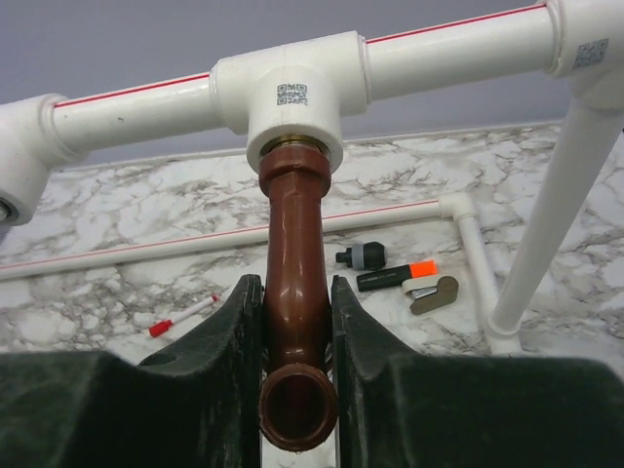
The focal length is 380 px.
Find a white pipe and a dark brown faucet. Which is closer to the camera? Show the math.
White pipe: pixel (508, 43), depth ≈ 14.4 cm
Dark brown faucet: pixel (297, 395), depth ≈ 10.5 cm
Comparison: 10.5 < 14.4
Closer to the camera: dark brown faucet
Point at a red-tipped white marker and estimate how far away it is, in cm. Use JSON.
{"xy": [161, 327], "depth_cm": 54.4}
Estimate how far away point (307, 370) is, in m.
0.104
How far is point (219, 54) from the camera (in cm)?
59.2
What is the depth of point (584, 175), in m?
0.202
